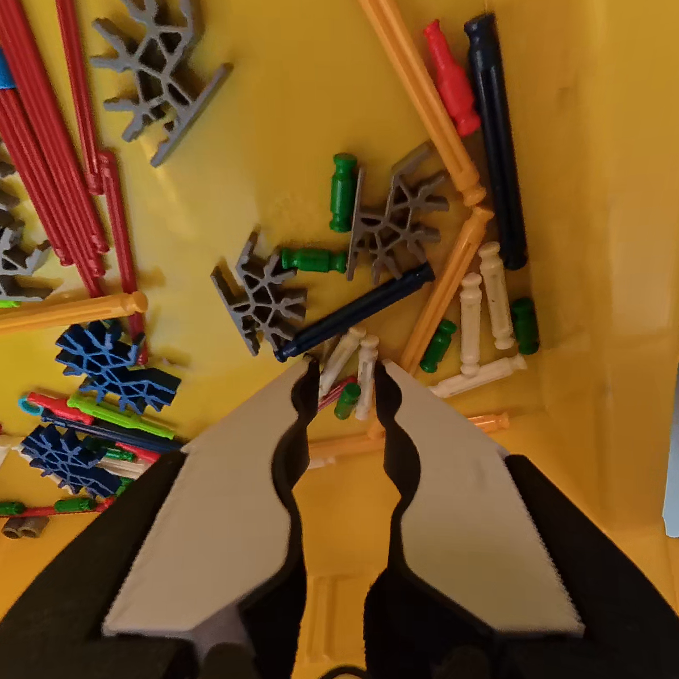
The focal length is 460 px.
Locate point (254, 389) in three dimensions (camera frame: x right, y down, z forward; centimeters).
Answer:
(-3.0, 1.9, 16.3)

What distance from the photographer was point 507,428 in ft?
0.525

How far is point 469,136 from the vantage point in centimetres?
11.8

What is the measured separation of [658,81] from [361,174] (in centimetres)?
6.4

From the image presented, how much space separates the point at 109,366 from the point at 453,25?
12.8 cm

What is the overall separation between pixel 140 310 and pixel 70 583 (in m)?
0.084

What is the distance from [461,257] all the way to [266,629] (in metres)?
0.101

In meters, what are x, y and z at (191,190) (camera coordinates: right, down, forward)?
(-0.038, -0.036, 0.127)

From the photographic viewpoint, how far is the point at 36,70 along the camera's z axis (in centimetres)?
11.3

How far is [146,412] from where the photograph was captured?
0.563 ft

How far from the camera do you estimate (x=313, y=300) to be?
14.2cm

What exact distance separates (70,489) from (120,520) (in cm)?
13.8

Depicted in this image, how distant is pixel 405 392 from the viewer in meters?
0.116

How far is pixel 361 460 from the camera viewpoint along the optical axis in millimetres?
177

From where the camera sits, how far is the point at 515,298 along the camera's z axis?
13.8 centimetres

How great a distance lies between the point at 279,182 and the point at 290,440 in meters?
0.066

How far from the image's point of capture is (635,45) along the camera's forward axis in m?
0.065

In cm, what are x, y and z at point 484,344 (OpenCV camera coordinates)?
(4.7, 0.3, 14.8)
